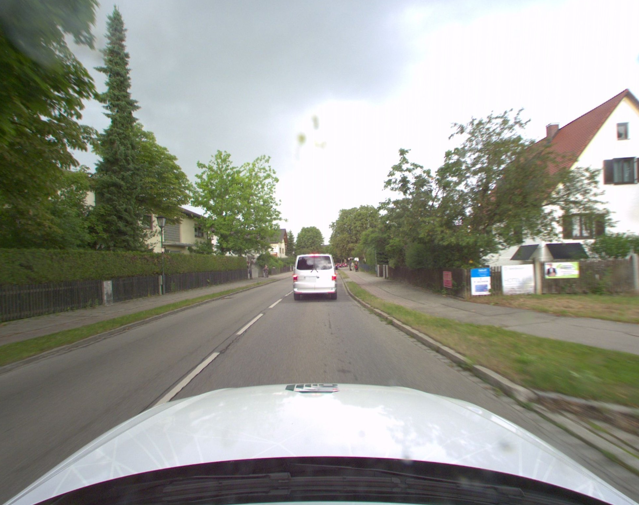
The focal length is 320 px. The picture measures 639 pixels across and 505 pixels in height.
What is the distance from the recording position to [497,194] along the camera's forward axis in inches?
378

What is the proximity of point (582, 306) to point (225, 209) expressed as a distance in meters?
30.1

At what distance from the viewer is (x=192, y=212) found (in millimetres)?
34515

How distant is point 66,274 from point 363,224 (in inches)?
2138

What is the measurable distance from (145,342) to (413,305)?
7.53m

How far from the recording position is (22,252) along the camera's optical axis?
30.6 feet

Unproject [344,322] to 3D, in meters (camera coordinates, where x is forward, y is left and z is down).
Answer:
(8.15, -0.63, 1.78)

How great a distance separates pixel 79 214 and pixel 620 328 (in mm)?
19469

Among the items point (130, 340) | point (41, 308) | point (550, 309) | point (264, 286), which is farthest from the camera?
point (264, 286)

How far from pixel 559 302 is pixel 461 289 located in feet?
8.88

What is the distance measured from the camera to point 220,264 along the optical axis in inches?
981

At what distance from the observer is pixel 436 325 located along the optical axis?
681 centimetres

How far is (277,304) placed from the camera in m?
12.3

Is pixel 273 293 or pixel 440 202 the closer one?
pixel 440 202

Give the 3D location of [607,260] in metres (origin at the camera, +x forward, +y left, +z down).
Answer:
(10.60, -9.21, 0.26)

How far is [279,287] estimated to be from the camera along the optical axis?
72.3 ft

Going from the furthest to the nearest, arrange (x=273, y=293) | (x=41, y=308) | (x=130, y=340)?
(x=273, y=293) → (x=41, y=308) → (x=130, y=340)

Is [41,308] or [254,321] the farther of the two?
[41,308]

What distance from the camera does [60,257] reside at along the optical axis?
10.6 m

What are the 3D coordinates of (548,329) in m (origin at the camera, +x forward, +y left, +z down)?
(6.20, -4.34, 1.46)

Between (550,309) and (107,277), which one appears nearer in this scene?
(550,309)

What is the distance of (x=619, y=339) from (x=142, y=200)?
22.1 m

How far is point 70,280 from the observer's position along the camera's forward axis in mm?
10949
